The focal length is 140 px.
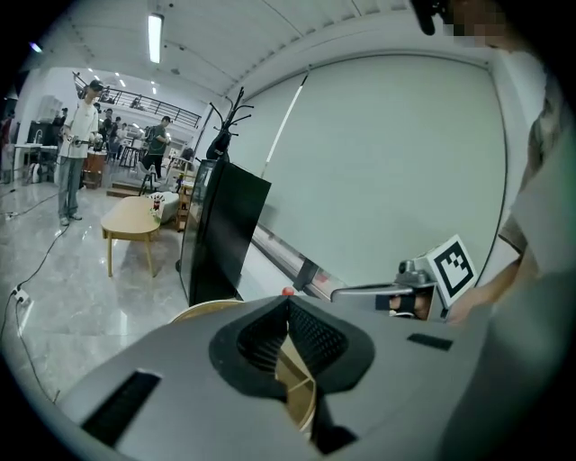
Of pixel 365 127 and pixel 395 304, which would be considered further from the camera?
pixel 365 127

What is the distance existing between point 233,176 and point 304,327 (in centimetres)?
78.6

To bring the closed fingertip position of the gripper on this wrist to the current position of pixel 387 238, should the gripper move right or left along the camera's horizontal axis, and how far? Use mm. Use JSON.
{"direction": "right", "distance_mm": 513}

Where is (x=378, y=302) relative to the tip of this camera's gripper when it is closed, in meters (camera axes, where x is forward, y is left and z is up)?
(0.019, -0.096, -0.030)

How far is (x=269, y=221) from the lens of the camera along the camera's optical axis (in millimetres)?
1204

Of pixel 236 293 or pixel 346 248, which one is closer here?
pixel 346 248

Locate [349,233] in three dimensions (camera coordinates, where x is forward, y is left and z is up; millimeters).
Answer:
(757, -360, -23)

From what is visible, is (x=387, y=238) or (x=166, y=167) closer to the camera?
(x=387, y=238)

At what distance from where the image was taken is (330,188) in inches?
33.68

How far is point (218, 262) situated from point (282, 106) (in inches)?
69.66

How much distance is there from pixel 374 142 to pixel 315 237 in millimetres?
723

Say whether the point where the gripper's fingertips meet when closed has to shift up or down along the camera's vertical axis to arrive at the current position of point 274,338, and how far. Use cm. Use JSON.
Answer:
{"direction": "down", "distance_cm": 2.5}

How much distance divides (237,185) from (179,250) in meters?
1.298

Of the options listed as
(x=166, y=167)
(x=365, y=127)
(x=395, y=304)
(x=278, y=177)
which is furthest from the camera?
(x=166, y=167)

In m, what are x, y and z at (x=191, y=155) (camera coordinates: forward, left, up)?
(4.509, 4.010, 3.082)

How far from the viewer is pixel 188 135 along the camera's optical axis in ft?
16.834

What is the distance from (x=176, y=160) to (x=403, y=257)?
469.3 centimetres

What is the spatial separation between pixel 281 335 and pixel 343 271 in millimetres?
764

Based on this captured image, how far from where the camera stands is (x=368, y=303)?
0.136 metres

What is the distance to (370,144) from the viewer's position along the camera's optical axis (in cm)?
69.1

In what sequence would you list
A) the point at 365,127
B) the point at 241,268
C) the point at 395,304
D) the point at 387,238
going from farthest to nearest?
the point at 241,268 > the point at 365,127 > the point at 387,238 > the point at 395,304

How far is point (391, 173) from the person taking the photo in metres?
0.619

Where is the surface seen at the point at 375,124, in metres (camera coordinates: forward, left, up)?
(0.659, -0.566, 0.681)

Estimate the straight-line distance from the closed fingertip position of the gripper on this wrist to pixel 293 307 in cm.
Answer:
1.7

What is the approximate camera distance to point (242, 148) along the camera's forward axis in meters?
1.712

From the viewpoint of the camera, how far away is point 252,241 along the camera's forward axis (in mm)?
1510

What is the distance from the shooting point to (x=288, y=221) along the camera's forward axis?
3.484 feet
